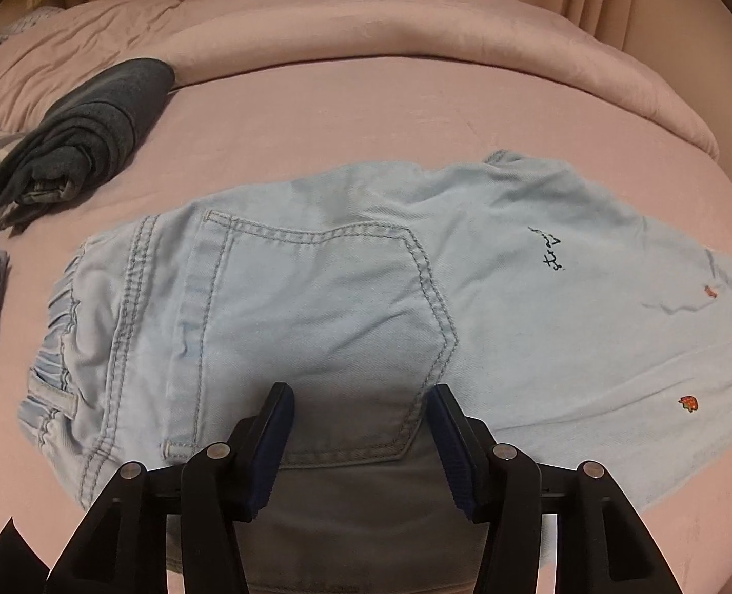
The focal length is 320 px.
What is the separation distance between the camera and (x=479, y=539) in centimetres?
9.1

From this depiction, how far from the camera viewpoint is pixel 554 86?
34.5 cm

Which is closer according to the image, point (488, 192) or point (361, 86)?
point (488, 192)

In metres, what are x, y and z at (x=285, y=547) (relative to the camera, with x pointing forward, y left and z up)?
(0.092, 0.031, -0.097)

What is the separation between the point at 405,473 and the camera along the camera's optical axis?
0.108m

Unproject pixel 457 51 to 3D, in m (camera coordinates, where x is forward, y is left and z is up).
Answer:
(0.342, -0.132, 0.354)

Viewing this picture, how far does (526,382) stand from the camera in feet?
0.396

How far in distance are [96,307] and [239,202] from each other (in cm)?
10.1

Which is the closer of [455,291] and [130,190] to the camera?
[455,291]

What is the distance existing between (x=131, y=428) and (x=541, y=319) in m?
0.201

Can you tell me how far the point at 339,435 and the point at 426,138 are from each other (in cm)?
22.2

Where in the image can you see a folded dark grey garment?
(86, 134)

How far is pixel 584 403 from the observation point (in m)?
0.113

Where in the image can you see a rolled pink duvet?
(414,26)

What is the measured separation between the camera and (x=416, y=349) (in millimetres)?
126

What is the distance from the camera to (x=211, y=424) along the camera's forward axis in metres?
0.112

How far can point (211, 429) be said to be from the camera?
0.111m

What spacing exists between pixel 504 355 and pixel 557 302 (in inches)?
1.77

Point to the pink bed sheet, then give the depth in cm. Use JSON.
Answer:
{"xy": [363, 113], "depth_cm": 25.0}

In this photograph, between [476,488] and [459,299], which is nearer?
[476,488]
